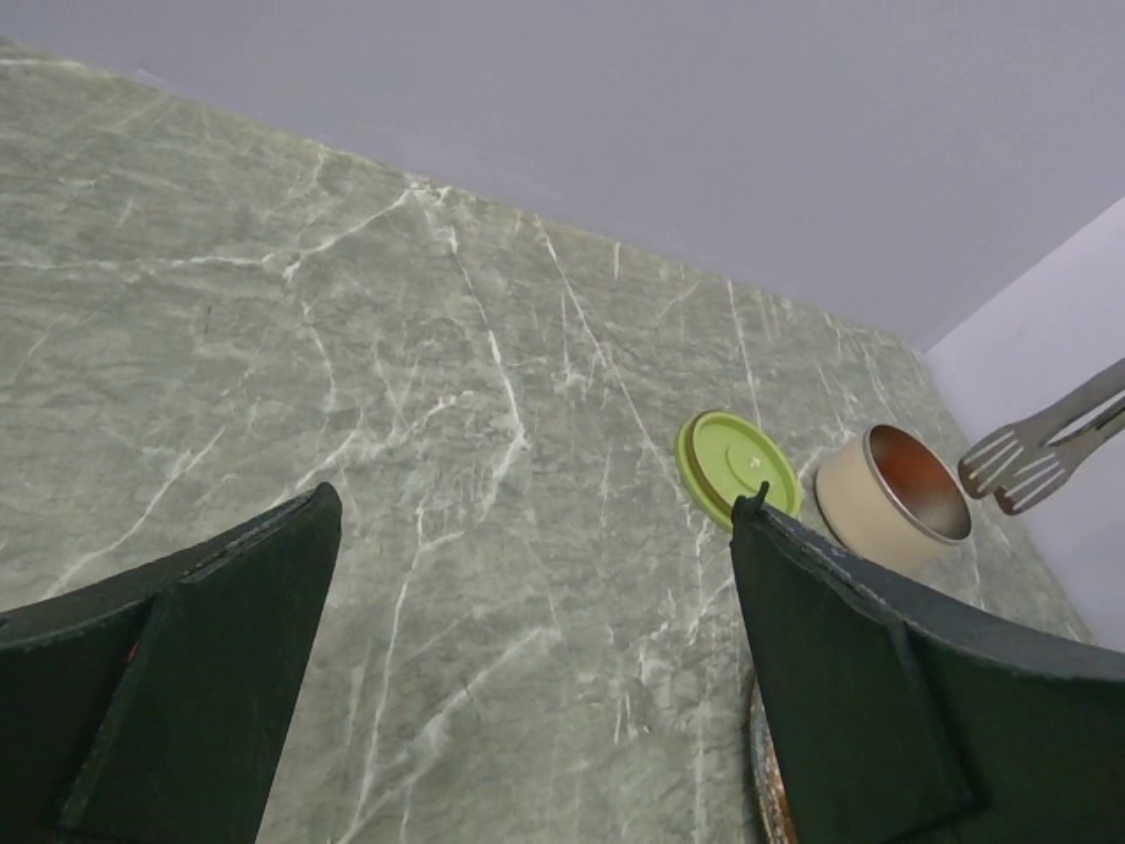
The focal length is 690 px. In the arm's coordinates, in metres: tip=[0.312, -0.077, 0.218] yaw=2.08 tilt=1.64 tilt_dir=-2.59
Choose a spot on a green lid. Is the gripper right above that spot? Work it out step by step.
Green lid: pixel (725, 458)
Going straight down, the gripper lands at: (305, 771)
Offset right in the image ≈ 0.250 m
Offset up in the image ≈ 0.266 m
Image right, in the arm's axes = (cos(yaw), sin(yaw)) = (cos(2.08), sin(2.08)) = (-0.487, 0.873)
Image up, in the arm's axes = (-sin(yaw), cos(yaw)) = (-0.873, -0.487)
Move = offset right * image right + offset up * image up = 0.250 * (-0.487, 0.873) + 0.266 * (-0.873, -0.487) = (-0.354, 0.089) m
Target = tip + move = (0.312, -0.077) + (-0.354, 0.089) = (-0.042, 0.012) m
Distance to move = sqrt((-0.354)^2 + 0.089^2) = 0.365 m
Lined up (within 0.02 m)? 0.365 >= 0.02, so no
